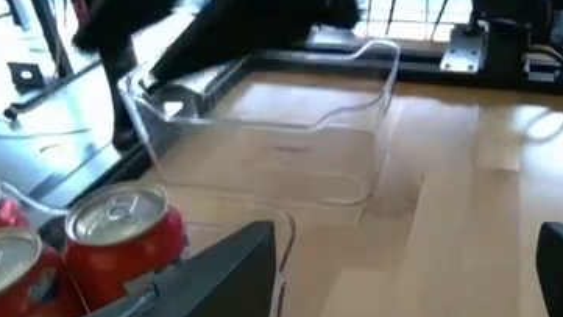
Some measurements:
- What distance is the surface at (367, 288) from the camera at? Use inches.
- 14.9 inches
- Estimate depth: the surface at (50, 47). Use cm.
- 296.5 centimeters
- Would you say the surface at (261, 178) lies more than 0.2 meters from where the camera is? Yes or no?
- yes
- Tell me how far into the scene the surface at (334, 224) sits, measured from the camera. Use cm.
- 44.7 centimeters
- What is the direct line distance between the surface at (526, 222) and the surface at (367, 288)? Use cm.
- 15.7 centimeters
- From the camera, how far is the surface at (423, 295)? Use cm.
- 36.6 centimeters
